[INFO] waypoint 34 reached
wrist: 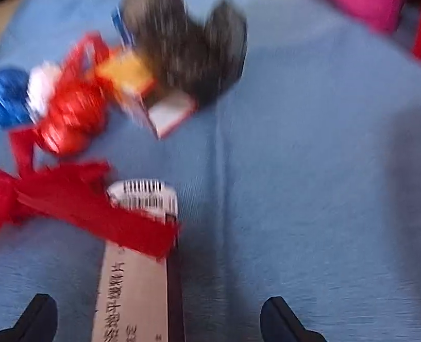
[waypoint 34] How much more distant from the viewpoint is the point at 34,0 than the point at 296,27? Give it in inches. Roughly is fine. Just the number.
9
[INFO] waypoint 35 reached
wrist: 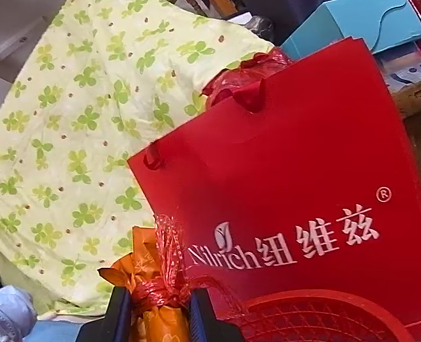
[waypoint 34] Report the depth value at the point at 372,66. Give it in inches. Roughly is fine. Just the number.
12
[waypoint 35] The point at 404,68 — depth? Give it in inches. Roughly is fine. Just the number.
20
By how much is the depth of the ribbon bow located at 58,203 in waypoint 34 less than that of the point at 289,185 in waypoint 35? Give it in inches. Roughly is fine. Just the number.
4
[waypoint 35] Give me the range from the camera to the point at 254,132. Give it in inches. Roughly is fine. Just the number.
11
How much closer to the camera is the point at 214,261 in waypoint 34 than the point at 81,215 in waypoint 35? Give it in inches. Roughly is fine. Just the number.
39
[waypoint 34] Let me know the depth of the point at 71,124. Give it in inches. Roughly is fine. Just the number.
9
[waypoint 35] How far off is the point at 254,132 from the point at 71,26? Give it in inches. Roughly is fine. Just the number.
52
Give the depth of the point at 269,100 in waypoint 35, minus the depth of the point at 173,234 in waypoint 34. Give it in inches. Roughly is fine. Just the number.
4
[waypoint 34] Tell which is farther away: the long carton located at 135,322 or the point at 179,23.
point at 179,23
